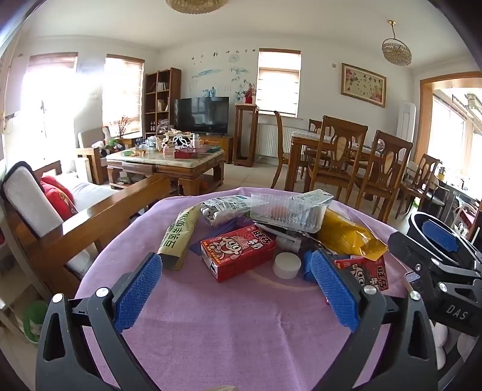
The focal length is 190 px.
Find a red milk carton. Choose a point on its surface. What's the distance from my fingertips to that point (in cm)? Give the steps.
Where the fingertips would meet: at (236, 249), depth ≈ 13.1 cm
Red milk carton: at (238, 251), depth ≈ 21.4 cm
Forward = object depth - fingertip depth = 21.4 - 13.1 = 8.3 cm
Right of the fingertips ≈ 0.2 cm
Down from the fingertips ≈ 2.4 cm
Total distance = √(forward² + right² + down²) = √(8.3² + 0.2² + 2.4²) = 8.6 cm
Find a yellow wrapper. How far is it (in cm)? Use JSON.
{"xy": [349, 236], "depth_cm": 22.7}
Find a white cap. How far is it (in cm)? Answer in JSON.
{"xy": [287, 265], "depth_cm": 21.6}
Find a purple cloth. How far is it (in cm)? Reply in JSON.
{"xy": [211, 331], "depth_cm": 14.6}
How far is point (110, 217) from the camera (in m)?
0.638
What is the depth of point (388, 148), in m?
1.219
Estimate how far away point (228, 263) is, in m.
0.198
